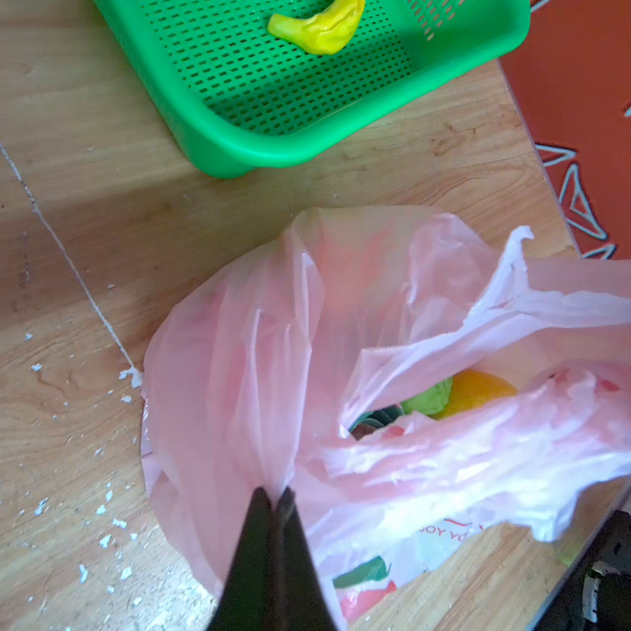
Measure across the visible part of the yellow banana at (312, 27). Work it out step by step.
True size ≈ 8.1 cm
Edges: (267, 27), (356, 27)
Size in pixels = 356 − 267 = 89 px
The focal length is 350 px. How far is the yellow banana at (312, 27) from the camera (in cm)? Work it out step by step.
Distance from the camera = focal length × true size ÷ size in pixels = 350 × 8.1 ÷ 89 = 31.9 cm
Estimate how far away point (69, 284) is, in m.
0.229
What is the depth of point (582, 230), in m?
0.524
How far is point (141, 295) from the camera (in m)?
0.245
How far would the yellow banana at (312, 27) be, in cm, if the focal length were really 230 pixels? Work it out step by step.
Distance from the camera = focal length × true size ÷ size in pixels = 230 × 8.1 ÷ 89 = 20.9 cm
